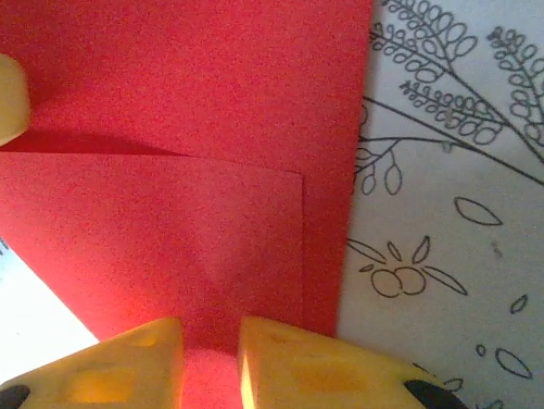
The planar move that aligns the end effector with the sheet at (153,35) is 1.3 cm to the left and 6.1 cm up.
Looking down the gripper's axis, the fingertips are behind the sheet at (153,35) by 2.1 cm.
